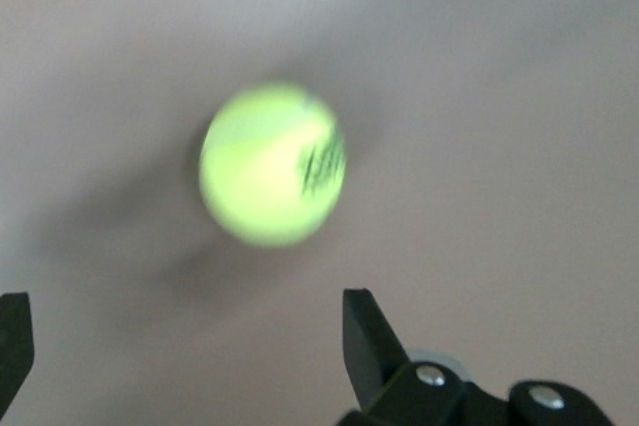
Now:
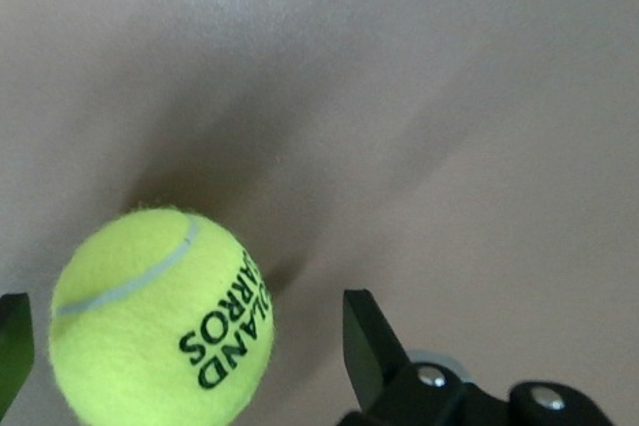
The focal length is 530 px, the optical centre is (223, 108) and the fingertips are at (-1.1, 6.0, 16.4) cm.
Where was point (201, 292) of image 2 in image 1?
[310, 141]
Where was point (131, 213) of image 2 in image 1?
[260, 87]
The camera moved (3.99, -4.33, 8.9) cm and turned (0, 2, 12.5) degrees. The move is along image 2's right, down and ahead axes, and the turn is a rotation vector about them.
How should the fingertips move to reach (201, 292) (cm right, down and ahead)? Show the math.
Match in image 1: (310, 141)
Lens distortion: small
Corrected for the turn = (310, 141) rotated by (0, -2, -12.5) degrees = (296, 123)
Shift in y = 123 − 292 = -169 px
Pixels from centre = 123 − 108 = 15 px
Depth = (focal length × move down − pixels from centre × move ahead) ÷ shift = (530 × (-4.33) − 15 × 8.9) ÷ (-169) = (-2294.9 − 133.5) ÷ (-169) = -2428.4 ÷ (-169) = 14.4 cm
Right of the camera = (x − centre x) × depth ÷ focal length = (201 − 223) × 14.4 ÷ 530 = -0.6 cm
Down from the camera = (y − centre y) × depth ÷ focal length = (292 − 108) × 14.4 ÷ 530 = 5.0 cm
From the fingertips = (right, down, depth) − fingertips = (-0.6, 5.0, 14.4) − (-1.1, 6.0, 16.4) = (0.5, -1.0, -2.0) cm
If I closed now, would that point be between the fingertips? maybe
